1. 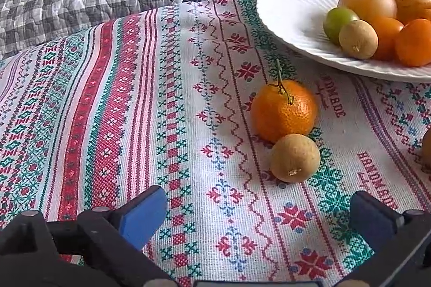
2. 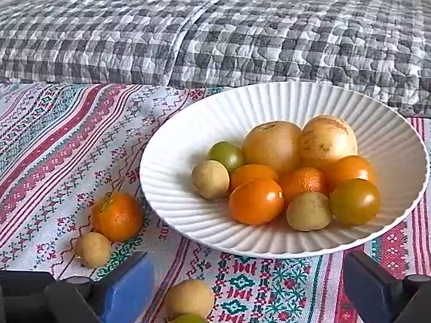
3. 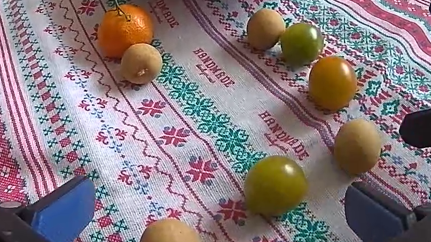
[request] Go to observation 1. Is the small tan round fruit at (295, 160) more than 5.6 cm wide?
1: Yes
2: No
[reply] 2: No
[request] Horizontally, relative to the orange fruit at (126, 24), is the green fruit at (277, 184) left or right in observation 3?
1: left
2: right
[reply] 2: right
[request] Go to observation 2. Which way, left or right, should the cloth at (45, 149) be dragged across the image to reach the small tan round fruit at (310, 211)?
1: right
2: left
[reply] 1: right
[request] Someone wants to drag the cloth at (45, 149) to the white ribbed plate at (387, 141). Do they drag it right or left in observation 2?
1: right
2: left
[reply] 1: right
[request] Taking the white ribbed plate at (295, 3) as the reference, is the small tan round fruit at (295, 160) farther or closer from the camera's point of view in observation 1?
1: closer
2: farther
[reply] 1: closer
